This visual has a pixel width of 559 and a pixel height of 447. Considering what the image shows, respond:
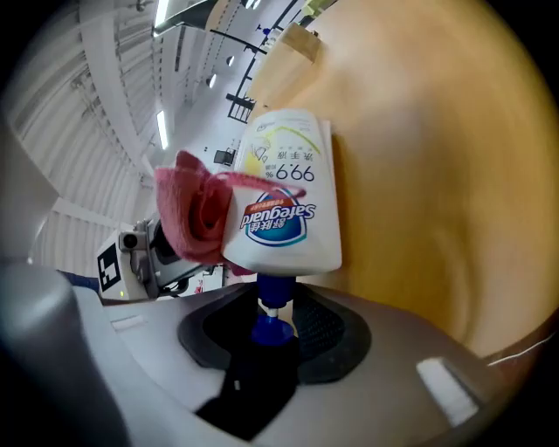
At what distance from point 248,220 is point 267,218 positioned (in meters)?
0.01

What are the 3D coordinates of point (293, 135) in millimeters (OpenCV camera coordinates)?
(13, -69, 99)

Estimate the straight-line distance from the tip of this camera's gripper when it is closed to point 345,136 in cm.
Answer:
15.9

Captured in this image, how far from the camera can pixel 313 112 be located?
170mm

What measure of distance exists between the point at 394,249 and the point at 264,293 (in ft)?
0.32

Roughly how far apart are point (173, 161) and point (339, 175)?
4748 mm

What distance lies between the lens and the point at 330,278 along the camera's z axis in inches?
4.45

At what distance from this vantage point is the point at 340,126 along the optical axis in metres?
0.12

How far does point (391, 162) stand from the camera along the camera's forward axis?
0.07m

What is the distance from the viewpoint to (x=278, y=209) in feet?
0.26

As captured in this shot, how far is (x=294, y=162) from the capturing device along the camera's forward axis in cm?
9.3

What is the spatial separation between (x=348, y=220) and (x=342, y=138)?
0.288ft

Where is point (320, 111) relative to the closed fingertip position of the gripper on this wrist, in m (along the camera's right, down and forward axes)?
(0.068, -0.208, 0.048)

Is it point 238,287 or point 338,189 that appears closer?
point 238,287

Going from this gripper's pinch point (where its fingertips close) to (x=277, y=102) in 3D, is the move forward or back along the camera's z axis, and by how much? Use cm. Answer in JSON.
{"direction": "forward", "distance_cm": 22.6}

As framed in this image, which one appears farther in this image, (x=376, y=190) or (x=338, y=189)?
(x=338, y=189)

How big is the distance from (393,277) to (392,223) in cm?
3.6

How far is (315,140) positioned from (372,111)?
6.5 centimetres

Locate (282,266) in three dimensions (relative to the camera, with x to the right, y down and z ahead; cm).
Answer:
(0.3, 3.1, 8.2)

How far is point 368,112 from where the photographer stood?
0.09m

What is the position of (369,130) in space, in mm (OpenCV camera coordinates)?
(83, -79, 91)

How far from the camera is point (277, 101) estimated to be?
1.089 ft

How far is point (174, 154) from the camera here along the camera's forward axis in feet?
10.49

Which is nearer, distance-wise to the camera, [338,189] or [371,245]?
[371,245]
